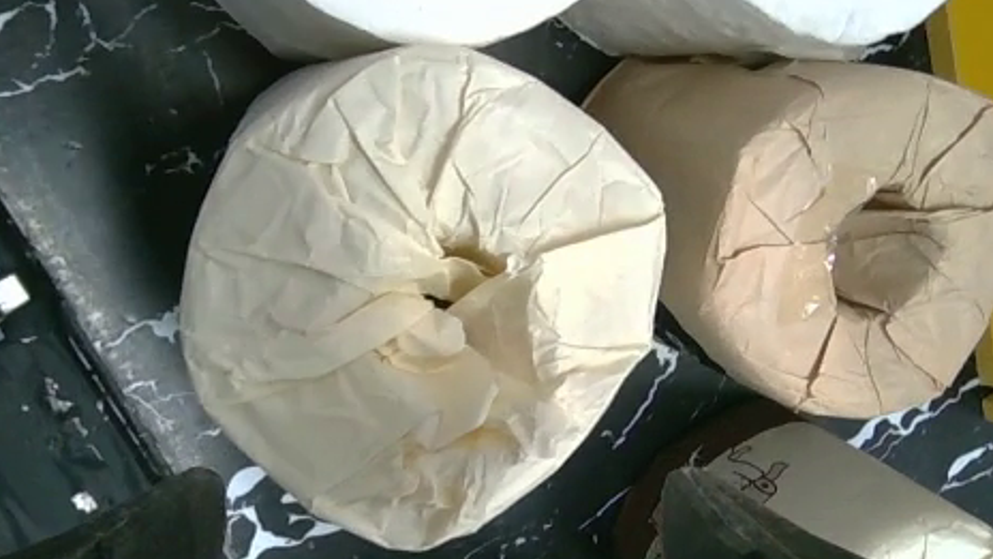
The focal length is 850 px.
> Tell me how far the end effector's fingertips are from the cream-wrapped roll near 426,262.
My estimate: 0.054 m.
